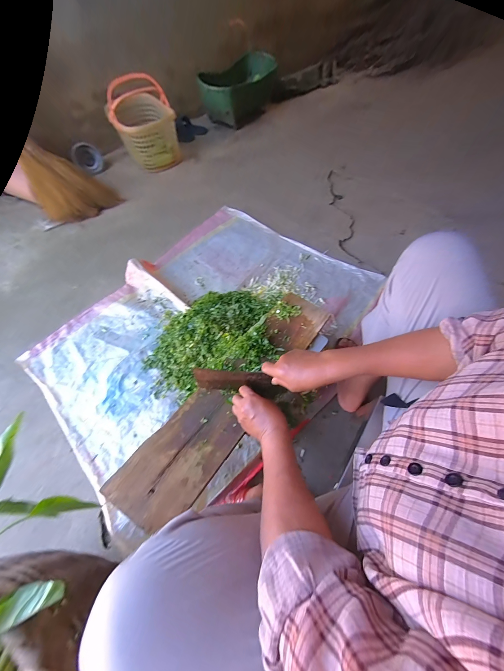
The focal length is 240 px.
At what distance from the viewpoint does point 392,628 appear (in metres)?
0.167

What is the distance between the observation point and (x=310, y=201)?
1155 mm

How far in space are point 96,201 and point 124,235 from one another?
26.9 centimetres

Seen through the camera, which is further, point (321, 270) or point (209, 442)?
point (321, 270)

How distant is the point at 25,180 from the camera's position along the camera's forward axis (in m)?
1.154

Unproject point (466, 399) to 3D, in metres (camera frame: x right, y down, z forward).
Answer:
(0.198, 0.059, 0.223)

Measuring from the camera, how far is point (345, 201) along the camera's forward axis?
3.879 ft

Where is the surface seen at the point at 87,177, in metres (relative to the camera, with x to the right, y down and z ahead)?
(-0.817, -0.790, 1.202)

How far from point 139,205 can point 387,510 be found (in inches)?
55.88

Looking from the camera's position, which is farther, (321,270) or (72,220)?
(72,220)

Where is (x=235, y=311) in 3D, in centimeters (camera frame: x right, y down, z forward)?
(-6.0, -8.8, 87.3)

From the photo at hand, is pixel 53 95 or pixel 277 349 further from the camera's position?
pixel 53 95

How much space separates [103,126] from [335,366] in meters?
1.949

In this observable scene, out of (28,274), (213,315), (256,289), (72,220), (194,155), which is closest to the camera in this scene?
(213,315)

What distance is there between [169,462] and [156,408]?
30.0 centimetres

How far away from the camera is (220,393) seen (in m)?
0.557

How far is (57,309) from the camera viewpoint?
1012mm

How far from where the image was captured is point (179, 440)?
516 millimetres

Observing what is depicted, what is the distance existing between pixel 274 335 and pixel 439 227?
1.077 metres

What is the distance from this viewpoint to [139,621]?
0.742ft

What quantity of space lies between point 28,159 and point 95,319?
2.752 feet

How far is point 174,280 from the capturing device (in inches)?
39.36

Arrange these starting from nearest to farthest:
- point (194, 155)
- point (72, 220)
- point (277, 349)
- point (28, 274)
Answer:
point (277, 349), point (28, 274), point (72, 220), point (194, 155)
